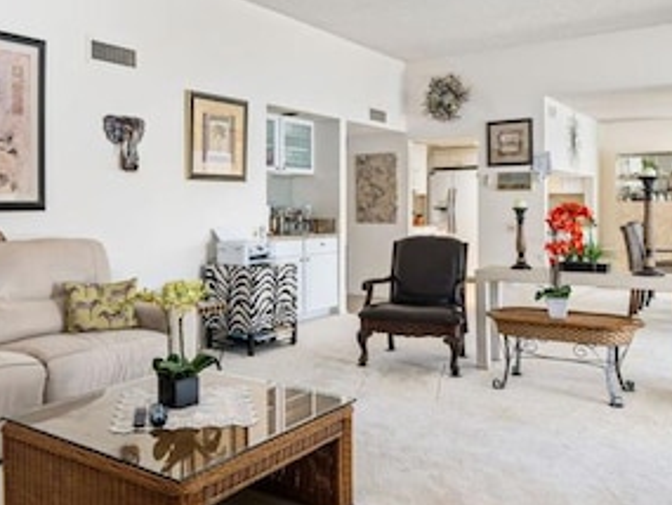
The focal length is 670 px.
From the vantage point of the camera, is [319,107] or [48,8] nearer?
[48,8]

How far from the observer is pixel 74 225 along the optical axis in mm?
4481

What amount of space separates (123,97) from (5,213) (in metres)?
1.22

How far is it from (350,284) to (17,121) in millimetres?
5389

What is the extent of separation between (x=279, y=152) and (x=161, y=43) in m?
1.87

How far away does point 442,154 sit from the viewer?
1107cm

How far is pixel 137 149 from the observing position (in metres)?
4.85

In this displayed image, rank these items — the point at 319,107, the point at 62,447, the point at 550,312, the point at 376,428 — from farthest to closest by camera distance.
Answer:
the point at 319,107
the point at 550,312
the point at 376,428
the point at 62,447

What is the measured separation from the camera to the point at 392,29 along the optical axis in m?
6.62

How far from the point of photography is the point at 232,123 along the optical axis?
18.6ft

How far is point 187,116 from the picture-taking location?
524 centimetres

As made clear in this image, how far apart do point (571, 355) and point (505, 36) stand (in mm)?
3459

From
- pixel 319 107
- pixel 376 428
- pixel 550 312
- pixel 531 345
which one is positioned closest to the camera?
pixel 376 428

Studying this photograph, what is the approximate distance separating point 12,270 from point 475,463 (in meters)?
2.67

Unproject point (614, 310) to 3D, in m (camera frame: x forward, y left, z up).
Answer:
(7.83, -3.17, -0.63)

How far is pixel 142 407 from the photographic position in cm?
254

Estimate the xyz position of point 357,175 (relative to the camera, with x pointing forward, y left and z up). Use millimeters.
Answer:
(8531, -257, 1015)

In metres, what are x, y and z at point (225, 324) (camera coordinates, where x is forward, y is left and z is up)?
(5.35, 0.89, -0.55)

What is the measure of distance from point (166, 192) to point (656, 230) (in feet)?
27.5

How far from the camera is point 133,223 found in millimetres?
4869

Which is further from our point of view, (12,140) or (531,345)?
(531,345)

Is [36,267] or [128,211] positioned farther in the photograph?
[128,211]

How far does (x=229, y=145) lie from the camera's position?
5.66 meters
